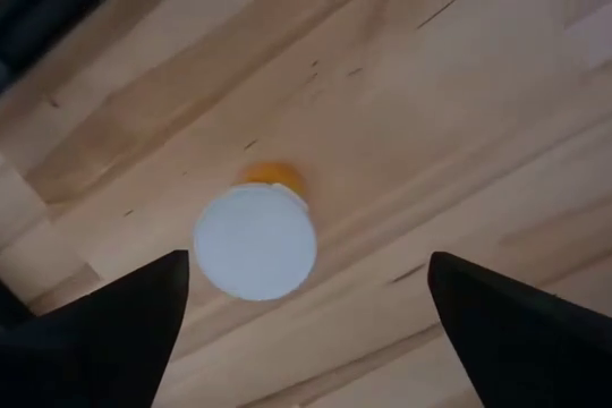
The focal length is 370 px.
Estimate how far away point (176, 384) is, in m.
0.238
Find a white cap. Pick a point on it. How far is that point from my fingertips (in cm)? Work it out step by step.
Where the fingertips would meet: at (317, 271), depth ≈ 11.0 cm
White cap: at (255, 240), depth ≈ 12.9 cm
Ahead = object depth - fingertip depth = 12.9 - 11.0 = 1.9 cm
Right of the fingertips ≈ -2.0 cm
Down from the fingertips ≈ -0.7 cm
Straight-line distance = √(ahead² + right² + down²) = √(1.9² + (-2.0)² + (-0.7)²) = 2.8 cm
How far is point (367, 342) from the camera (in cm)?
22.0
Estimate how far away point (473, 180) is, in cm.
18.7
